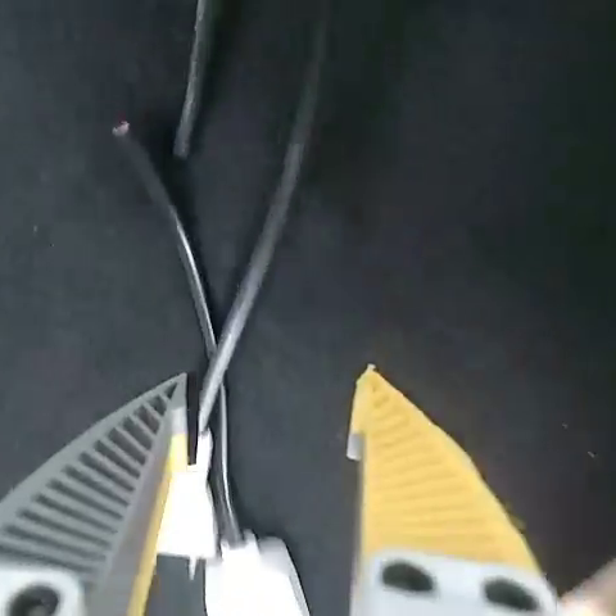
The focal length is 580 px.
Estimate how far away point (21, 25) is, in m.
0.134
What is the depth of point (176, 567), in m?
0.205
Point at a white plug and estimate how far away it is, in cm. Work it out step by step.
Position in the image: (252, 579)
Opposite edges: (205, 574), (295, 574)
Size in the image = 295 − 205 = 90 px
Real size ≈ 3.0 cm
Depth = focal length × real size / size in the image = 580 × 3.0 / 90 = 19.3 cm
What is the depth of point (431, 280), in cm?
16.0
